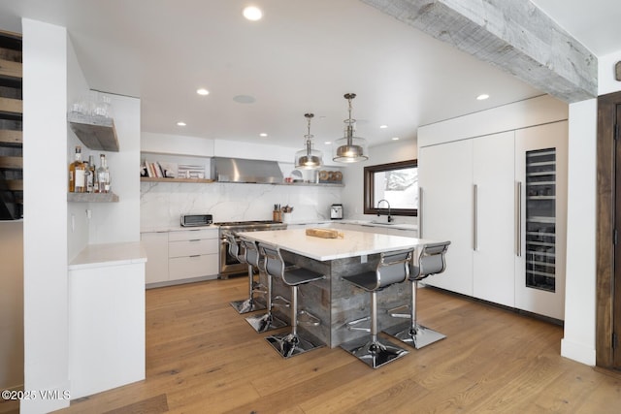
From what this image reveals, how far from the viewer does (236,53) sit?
224 centimetres

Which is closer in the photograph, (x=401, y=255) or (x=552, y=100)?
(x=401, y=255)

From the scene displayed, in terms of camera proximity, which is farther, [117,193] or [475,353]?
[117,193]

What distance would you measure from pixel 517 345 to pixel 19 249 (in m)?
4.16

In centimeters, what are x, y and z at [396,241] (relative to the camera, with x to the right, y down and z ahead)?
(84, 34, 289)

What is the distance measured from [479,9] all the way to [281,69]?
1.56 metres

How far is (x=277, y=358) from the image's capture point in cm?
242

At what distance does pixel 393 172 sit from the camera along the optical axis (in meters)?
5.63

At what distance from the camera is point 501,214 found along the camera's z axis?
135 inches

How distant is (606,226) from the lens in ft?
7.32

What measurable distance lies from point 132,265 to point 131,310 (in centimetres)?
32

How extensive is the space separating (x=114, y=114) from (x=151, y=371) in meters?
2.48

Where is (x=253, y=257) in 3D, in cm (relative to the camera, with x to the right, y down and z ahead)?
(-57, 51, 299)

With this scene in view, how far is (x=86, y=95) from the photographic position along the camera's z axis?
2.03 m

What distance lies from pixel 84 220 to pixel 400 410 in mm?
2944

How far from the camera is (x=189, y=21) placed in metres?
1.84

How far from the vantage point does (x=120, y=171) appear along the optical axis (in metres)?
3.04

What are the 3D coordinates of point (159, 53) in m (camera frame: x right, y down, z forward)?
(-1.14, -1.16, 2.24)

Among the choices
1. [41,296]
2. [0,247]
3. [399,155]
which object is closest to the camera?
[41,296]

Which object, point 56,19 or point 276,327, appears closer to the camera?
point 56,19

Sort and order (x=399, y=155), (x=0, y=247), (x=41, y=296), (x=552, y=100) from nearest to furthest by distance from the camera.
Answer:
1. (x=41, y=296)
2. (x=0, y=247)
3. (x=552, y=100)
4. (x=399, y=155)

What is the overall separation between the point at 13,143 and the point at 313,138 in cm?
376

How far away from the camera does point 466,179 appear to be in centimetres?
377
